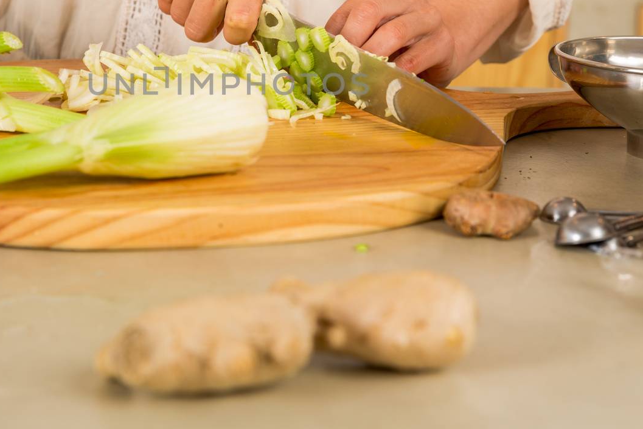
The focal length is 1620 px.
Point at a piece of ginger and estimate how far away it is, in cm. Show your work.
Pixel: (211, 344)
Endpoints: (96, 360), (312, 331)
Size in pixels = √((312 − 96)² + (360 − 331)²) = 218 px
Actual size ≈ 9.9 cm
Depth = focal length × actual size / size in pixels = 1620 × 9.9 / 218 = 73.6 cm
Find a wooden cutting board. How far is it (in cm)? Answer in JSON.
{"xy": [179, 212], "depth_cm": 91.0}
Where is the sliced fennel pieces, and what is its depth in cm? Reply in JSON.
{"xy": [107, 148], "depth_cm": 92.8}
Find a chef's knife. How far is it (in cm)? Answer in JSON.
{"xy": [384, 91], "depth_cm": 110.2}
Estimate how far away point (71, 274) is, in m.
0.874
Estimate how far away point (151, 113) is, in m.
0.942
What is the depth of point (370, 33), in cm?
115.5
